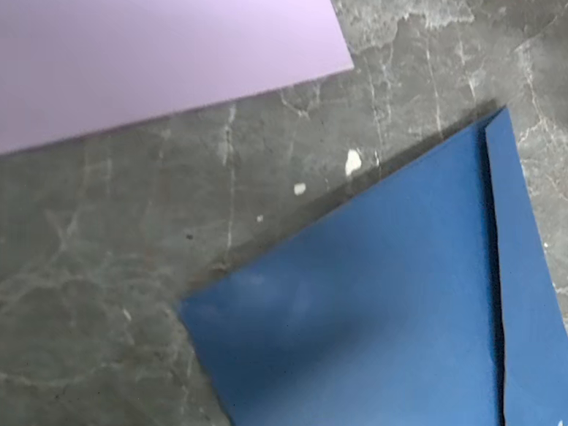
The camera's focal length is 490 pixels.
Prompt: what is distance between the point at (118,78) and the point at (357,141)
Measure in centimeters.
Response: 5.5

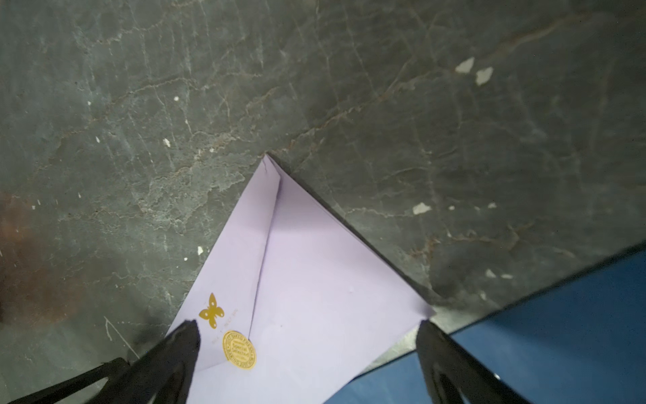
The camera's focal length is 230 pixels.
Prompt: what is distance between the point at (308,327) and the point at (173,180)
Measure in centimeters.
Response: 12.2

